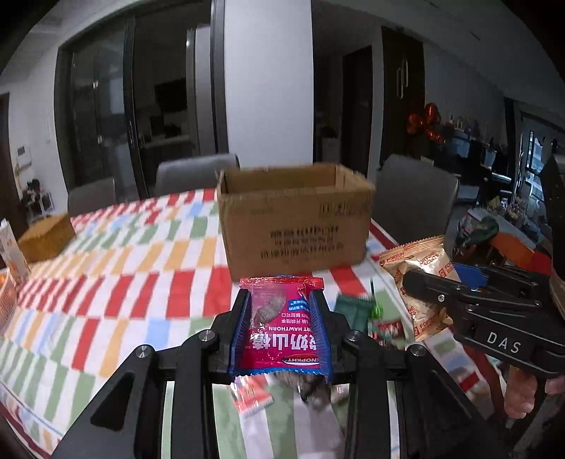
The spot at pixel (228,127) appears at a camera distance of 50.8 in.
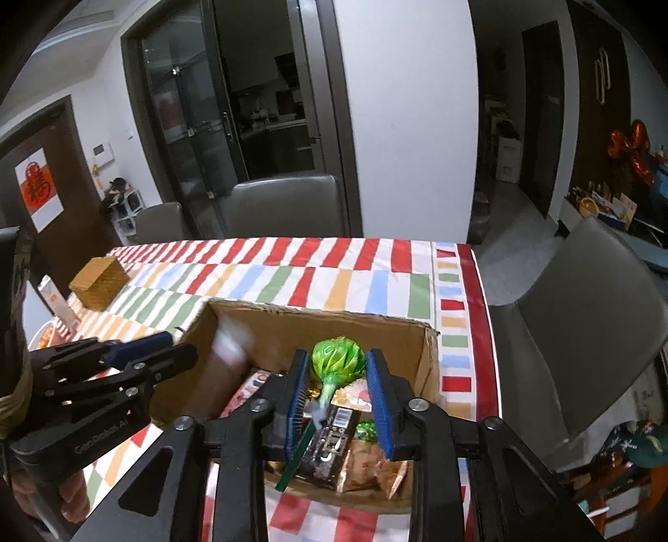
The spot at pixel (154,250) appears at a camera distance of 28.9 in.
